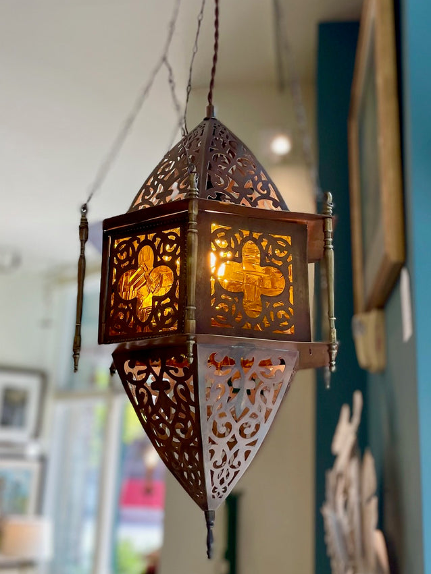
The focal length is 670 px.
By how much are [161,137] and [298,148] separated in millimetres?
739

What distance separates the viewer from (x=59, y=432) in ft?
17.9

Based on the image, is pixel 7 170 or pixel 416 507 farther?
pixel 7 170

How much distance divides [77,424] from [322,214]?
4940 mm

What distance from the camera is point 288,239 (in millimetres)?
727

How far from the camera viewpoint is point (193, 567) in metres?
2.10

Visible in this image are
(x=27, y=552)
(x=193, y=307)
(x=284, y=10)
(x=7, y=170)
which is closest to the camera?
(x=193, y=307)

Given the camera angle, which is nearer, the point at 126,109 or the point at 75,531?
the point at 126,109

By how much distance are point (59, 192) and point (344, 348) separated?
1.72 metres

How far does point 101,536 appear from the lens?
4.98 metres

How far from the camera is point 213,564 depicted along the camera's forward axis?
6.96 feet

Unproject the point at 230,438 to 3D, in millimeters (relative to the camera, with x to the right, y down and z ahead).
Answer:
(15, 160, 712)

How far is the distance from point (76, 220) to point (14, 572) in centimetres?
282

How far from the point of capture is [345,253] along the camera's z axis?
209 centimetres

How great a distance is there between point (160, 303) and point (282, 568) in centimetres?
168

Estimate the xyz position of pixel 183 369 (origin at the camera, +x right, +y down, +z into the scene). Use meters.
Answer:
(-0.03, 0.09, 0.70)

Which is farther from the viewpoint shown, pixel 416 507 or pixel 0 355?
pixel 0 355

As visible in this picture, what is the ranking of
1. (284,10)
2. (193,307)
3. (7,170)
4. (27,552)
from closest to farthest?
(193,307), (284,10), (7,170), (27,552)

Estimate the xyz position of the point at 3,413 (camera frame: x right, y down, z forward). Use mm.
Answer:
(-1606, 958, 5137)

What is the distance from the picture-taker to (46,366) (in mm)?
5421

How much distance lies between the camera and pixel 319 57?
2.21 metres

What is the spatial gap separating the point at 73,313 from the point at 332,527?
441cm

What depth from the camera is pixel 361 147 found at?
1.92 meters
